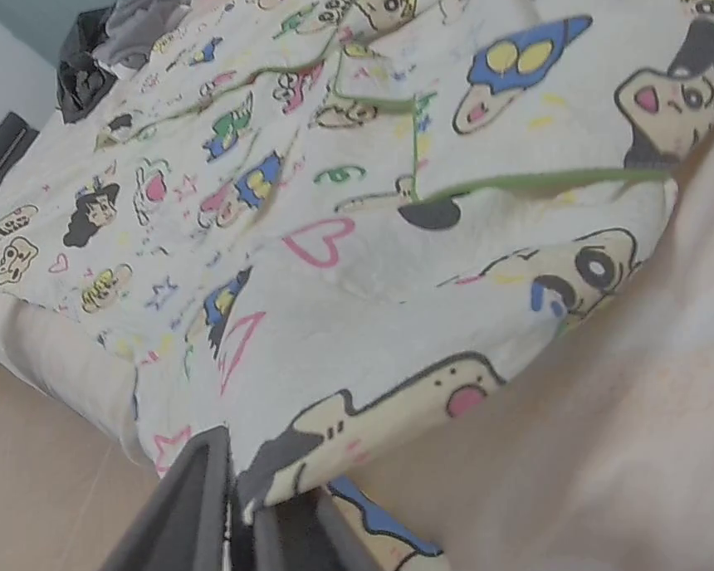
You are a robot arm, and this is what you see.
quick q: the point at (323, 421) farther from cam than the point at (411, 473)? no
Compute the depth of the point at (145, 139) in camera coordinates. Roughly 33.0 cm from the viewpoint.
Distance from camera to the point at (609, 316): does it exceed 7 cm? yes
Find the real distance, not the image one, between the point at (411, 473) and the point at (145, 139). About 33.8 cm apart.
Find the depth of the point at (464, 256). The point at (464, 256) sits about 12.6 cm away.
